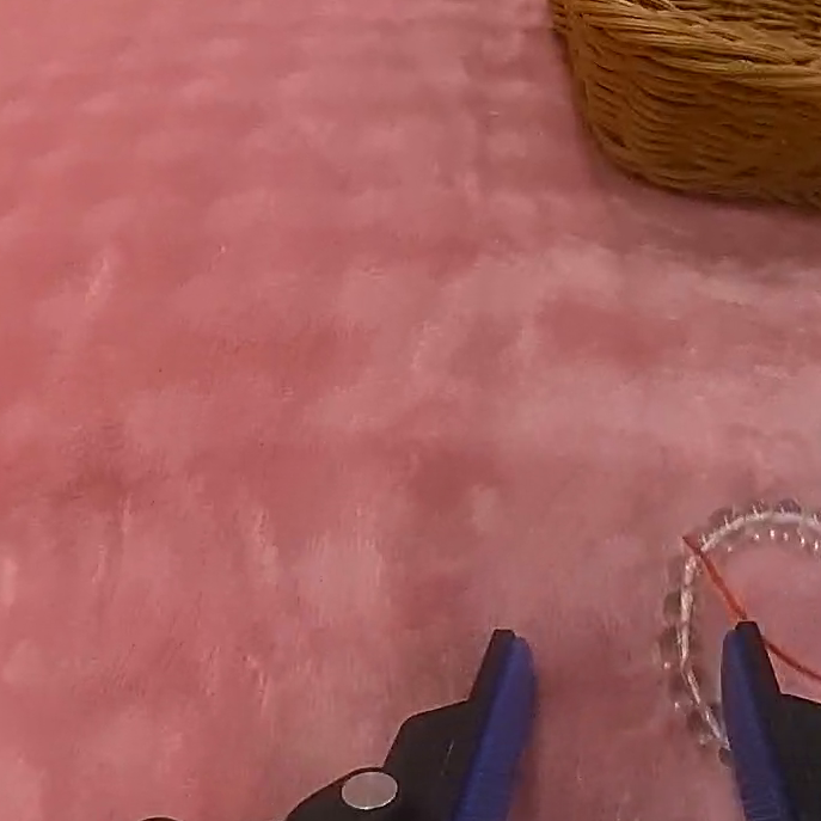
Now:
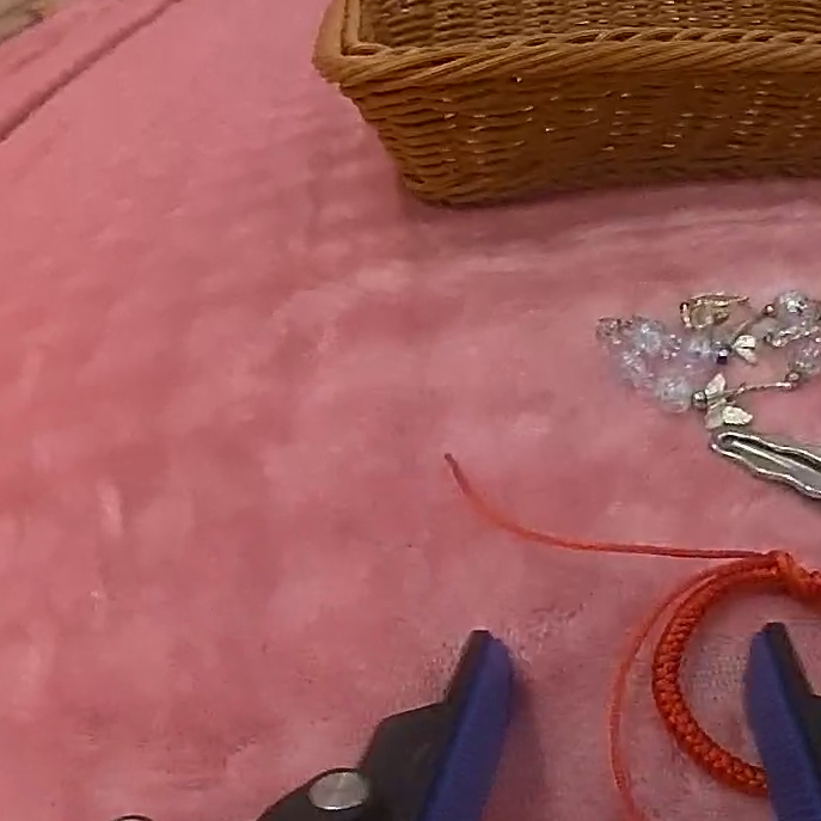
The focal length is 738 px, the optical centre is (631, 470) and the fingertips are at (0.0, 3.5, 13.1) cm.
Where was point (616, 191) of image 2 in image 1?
[814, 217]
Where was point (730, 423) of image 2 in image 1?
out of view
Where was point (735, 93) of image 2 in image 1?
out of view
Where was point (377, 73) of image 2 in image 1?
[666, 42]
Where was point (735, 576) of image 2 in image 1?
out of view
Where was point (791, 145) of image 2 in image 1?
out of view
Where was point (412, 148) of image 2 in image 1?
[644, 119]
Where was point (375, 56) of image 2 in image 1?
[658, 17]
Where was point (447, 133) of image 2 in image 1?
[692, 118]
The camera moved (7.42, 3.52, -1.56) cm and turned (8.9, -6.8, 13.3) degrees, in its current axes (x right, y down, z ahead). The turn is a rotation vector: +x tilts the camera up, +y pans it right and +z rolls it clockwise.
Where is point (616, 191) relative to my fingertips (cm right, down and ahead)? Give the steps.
Same point in image 1: (814, 217)
Lens distortion: large, but it mostly cancels out here
Without the rotation = (814, 217) rotated by (-8.9, 6.8, -13.3) degrees = (849, 289)
Disparity in x = 849 - 616 = 233 px
Pixels from centre = 849 - 631 = 218 px
Depth = (focal length · move right - pixels from centre · move ahead) / disparity = (738 · 7.42 - 218 · (-1.56)) / 233 = (5475.96 - (-340.08)) / 233 = 5816.04 / 233 = 25.0 cm
Right of the camera ≈ -0.6 cm
Down from the camera ≈ -9.9 cm
Offset = (right, down, depth) - fingertips = (-0.6, -9.9, 25.0) - (0.0, 3.5, 13.1) = (-0.6, -13.4, 11.9) cm
Would closing now pinch that exact spot? no
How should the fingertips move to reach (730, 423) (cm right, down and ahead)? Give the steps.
Same point in image 1: out of view, so can't triangulate
Depth ≈ 16.5 cm
Right of the camera = (x - centre x) · depth / focal length = (730 - 631) · 16.5 / 738 = 2.2 cm
Down from the camera = (y - centre y) · depth / focal length = (423 - 470) · 16.5 / 738 = -1.1 cm
Offset = (right, down, depth) - fingertips = (2.2, -1.1, 16.5) - (0.0, 3.5, 13.1) = (2.2, -4.6, 3.4) cm
Would closing now pinch that exact spot? no
